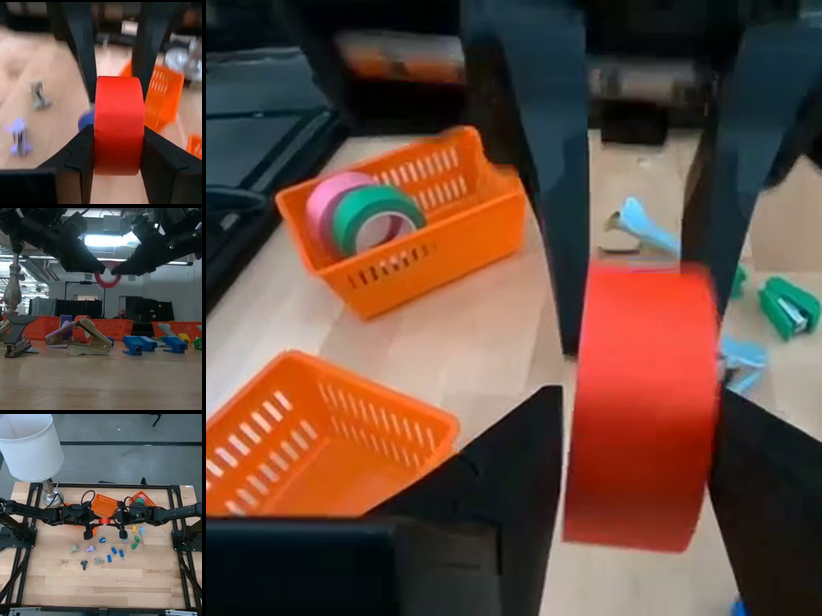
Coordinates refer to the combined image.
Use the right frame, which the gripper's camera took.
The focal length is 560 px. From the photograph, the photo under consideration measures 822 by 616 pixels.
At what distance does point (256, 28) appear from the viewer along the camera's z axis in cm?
326.1

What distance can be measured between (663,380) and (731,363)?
19.1 centimetres

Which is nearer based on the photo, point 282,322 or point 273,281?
point 282,322

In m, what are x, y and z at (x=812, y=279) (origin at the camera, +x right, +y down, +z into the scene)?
(0.198, -0.019, 0.346)

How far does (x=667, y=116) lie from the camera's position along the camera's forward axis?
0.514ft

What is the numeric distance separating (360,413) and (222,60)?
3.818 meters

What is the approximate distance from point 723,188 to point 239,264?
1.358ft

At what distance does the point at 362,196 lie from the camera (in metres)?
0.385

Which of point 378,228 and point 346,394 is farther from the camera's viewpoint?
point 378,228

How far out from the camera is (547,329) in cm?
35.5

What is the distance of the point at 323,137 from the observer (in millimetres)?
562

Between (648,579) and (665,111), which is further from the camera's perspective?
(648,579)

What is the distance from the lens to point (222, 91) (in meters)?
3.110

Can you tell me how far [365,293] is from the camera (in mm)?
367

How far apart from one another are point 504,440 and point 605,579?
19.5 centimetres

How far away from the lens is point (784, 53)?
0.122 meters

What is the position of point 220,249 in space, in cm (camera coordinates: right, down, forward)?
(-22.0, -4.5, 44.6)
